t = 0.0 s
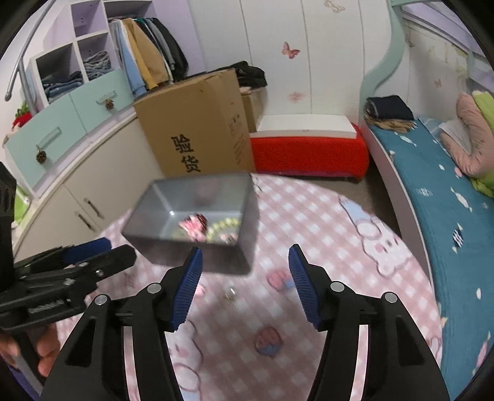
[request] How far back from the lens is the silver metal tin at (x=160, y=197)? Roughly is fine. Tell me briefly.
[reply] Roughly 26 cm.
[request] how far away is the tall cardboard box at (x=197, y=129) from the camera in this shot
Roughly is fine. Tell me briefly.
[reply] 78 cm from the camera.
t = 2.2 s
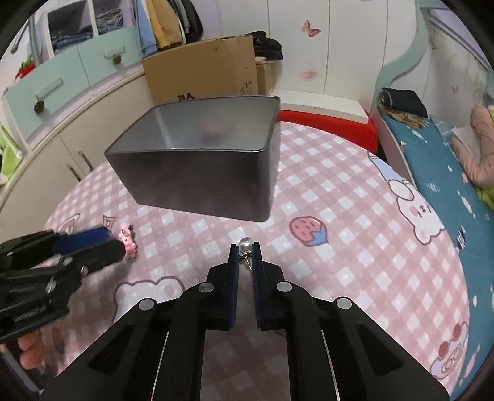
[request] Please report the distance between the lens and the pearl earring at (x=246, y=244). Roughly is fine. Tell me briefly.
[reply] It's roughly 13 cm from the lens.
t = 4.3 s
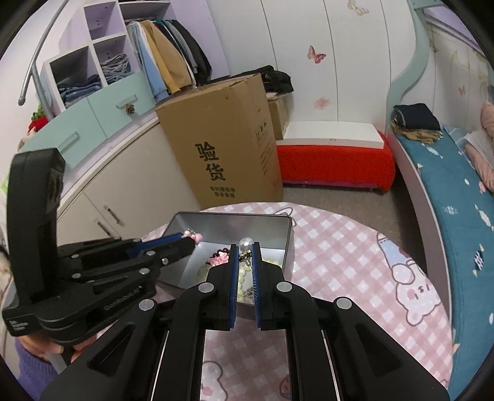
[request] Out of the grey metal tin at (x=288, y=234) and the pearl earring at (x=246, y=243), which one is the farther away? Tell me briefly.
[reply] That's the grey metal tin.
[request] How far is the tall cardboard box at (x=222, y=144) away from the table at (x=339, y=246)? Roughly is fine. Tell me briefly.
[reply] About 70 cm, straight-line.
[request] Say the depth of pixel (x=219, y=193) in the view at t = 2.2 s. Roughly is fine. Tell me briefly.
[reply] Maybe 14 cm.
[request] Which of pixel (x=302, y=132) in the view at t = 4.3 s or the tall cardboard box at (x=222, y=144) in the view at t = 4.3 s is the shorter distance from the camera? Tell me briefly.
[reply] Closer: the tall cardboard box at (x=222, y=144) in the view at t = 4.3 s
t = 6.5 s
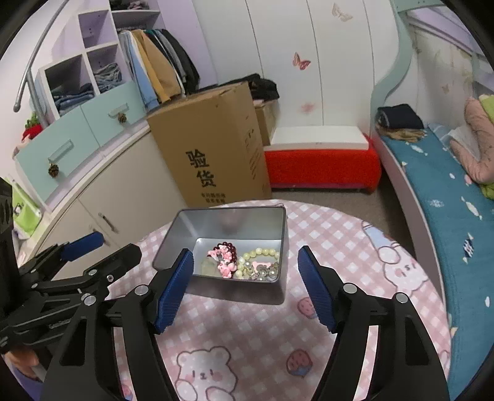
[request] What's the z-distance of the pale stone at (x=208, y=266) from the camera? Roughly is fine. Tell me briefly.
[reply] That's 24 cm.
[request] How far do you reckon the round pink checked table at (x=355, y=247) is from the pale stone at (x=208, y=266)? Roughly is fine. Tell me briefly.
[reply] Straight line: 20 cm.
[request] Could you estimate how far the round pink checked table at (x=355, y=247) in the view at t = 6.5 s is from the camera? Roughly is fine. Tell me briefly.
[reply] The depth is 22 cm.
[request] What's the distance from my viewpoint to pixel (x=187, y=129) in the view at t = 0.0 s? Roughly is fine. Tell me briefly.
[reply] 78 cm or so.
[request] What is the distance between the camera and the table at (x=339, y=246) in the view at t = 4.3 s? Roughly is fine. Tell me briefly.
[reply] 21 cm.
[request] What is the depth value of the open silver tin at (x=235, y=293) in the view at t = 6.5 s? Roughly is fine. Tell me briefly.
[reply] Maybe 19 cm.
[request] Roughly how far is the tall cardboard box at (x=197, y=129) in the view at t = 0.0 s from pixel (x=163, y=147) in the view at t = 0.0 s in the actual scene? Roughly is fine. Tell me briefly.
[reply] Just about 24 cm.
